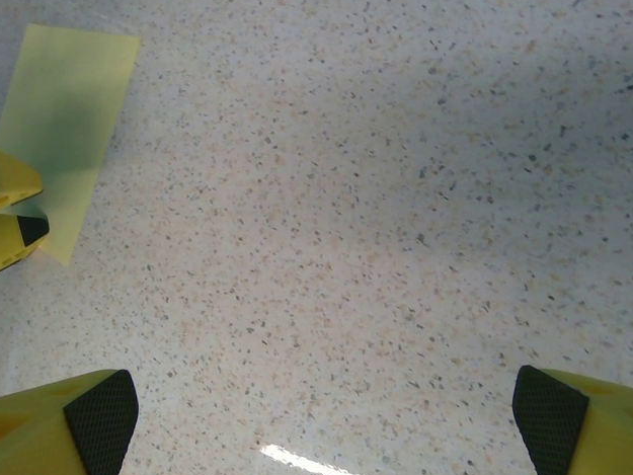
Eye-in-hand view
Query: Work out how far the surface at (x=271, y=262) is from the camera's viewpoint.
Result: 9.0 inches
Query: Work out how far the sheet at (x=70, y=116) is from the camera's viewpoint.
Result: 13.9 inches
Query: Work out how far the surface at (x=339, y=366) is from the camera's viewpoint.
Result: 7.9 inches
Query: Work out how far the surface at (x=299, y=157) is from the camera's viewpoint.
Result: 9.0 inches
